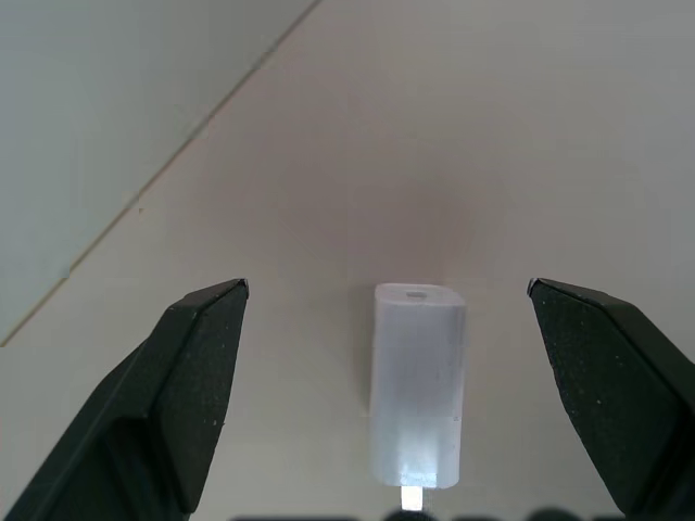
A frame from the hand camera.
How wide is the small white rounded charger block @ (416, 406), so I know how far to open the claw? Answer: 1.0 in
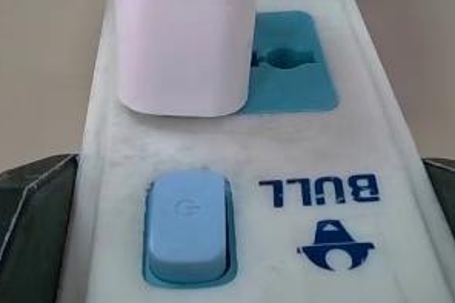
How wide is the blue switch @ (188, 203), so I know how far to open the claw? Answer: 0.4 in
